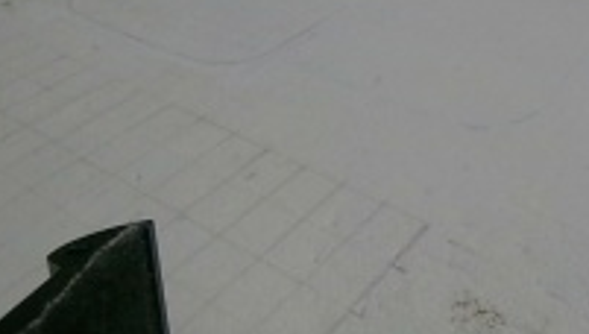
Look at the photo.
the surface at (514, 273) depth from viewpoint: 21 cm.
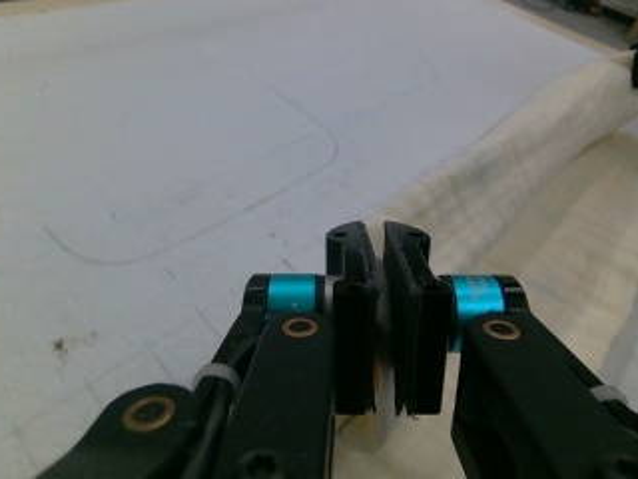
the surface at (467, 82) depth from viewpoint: 32 cm.
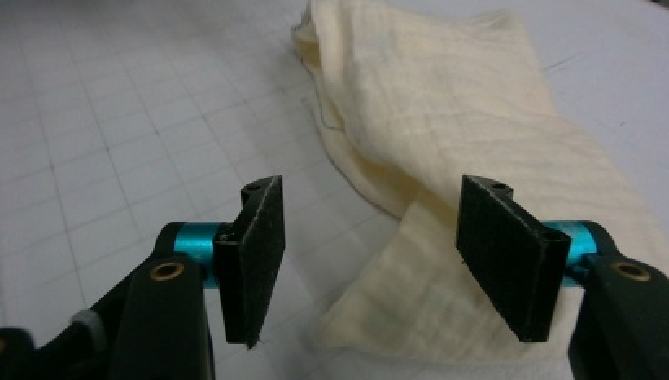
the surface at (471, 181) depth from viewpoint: 9 cm.
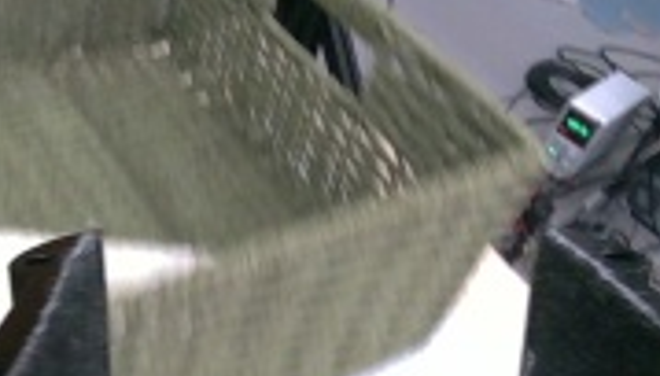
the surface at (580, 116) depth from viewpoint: 157 cm.
